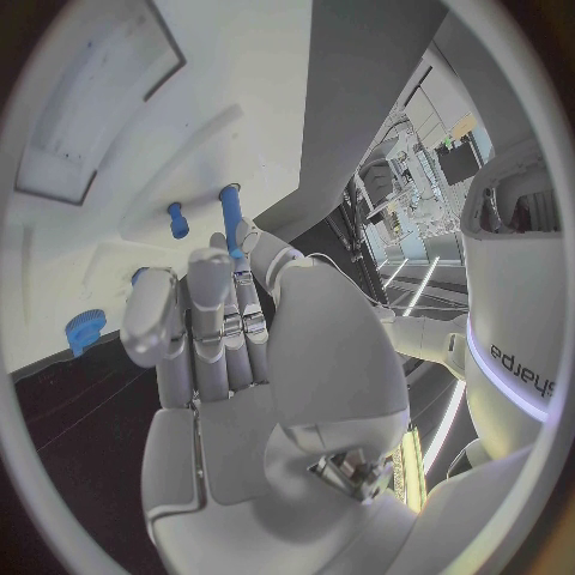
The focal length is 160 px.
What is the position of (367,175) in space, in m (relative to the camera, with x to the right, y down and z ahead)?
(0.864, -0.909, 1.368)

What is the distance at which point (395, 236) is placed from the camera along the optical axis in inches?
110.25

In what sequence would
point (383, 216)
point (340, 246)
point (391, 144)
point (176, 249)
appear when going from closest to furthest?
point (176, 249) → point (340, 246) → point (391, 144) → point (383, 216)

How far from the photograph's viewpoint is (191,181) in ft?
0.319

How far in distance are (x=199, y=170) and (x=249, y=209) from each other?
4.26 inches

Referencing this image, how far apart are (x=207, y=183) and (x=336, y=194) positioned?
0.385 meters

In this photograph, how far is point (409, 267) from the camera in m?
3.502

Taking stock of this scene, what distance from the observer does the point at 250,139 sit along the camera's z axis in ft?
0.330

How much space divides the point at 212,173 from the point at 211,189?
0.057ft

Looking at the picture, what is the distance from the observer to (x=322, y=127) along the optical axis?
131mm

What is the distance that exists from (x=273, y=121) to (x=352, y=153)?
19.3 centimetres

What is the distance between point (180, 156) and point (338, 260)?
65.0cm

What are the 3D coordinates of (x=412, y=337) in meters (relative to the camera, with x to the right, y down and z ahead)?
(0.346, 0.106, 0.340)

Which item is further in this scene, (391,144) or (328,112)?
(391,144)

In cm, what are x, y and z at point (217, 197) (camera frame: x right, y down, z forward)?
(-6.0, -6.7, 13.5)

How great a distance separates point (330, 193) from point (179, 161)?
14.13 inches

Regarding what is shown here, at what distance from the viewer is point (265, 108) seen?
82 mm

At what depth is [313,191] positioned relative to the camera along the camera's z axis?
0.286m

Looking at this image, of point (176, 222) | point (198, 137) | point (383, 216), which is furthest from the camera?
point (383, 216)

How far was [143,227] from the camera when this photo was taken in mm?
97

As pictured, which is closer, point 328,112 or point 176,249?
point 328,112

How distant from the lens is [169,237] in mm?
134

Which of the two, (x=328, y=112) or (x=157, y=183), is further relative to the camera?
(x=328, y=112)
